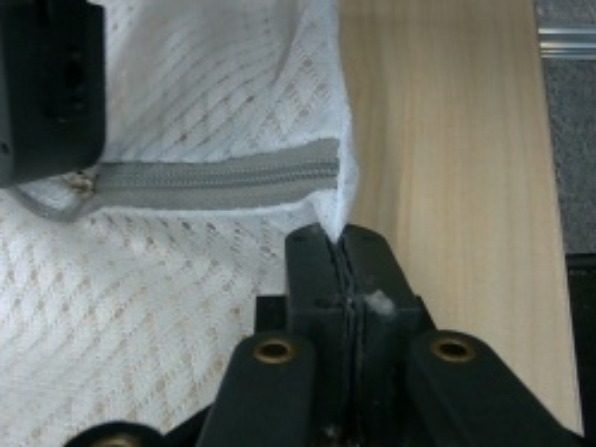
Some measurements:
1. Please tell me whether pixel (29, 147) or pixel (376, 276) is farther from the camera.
Looks like pixel (29, 147).
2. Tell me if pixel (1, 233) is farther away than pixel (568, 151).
no
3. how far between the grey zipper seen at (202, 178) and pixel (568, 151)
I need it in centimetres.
Looks like 103.4 centimeters.
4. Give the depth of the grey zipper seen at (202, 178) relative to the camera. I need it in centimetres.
It's roughly 13.7 centimeters from the lens.
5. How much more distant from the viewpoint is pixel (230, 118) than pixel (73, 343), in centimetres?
Pixel (230, 118) is farther by 2.8 centimeters.
